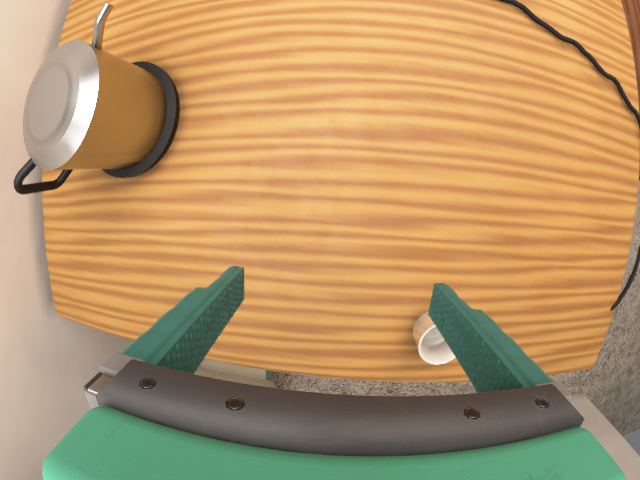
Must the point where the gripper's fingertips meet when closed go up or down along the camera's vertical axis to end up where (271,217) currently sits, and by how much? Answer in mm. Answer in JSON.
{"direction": "up", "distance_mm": 72}

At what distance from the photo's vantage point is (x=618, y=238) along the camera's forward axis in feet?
1.470

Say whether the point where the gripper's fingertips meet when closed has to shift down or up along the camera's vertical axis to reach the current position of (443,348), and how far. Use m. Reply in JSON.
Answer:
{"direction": "down", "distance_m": 0.156}

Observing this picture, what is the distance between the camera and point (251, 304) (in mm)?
529

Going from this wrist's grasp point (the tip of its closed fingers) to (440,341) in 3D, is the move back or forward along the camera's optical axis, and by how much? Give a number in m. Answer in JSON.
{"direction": "forward", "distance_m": 0.306}

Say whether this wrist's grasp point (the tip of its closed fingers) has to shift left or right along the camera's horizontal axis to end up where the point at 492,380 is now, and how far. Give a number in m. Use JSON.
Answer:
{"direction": "right", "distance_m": 0.061}

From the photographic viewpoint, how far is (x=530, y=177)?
17.65 inches

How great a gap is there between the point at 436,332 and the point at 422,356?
69mm

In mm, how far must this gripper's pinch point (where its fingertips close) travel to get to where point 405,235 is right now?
310

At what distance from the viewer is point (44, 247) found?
581 millimetres

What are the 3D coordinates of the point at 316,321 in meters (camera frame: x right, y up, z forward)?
(-0.006, -0.142, 0.526)

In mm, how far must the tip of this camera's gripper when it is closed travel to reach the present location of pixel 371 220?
296

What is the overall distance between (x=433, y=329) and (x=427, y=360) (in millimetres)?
66

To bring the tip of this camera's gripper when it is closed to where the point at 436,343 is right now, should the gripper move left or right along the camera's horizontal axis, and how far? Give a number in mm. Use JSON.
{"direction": "right", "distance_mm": 198}

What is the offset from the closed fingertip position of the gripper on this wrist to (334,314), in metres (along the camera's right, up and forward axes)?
(0.012, -0.092, 0.316)

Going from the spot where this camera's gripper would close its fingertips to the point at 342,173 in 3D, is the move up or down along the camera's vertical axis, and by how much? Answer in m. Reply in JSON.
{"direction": "up", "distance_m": 0.139}

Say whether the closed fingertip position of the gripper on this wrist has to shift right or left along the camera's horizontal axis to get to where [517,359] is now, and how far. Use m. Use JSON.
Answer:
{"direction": "right", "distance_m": 0.069}

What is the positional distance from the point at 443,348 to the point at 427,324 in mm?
75

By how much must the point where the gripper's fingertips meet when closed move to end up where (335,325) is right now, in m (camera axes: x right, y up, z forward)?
(0.014, -0.113, 0.320)

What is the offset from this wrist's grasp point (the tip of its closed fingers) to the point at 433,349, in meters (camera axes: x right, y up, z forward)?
(0.189, -0.159, 0.297)
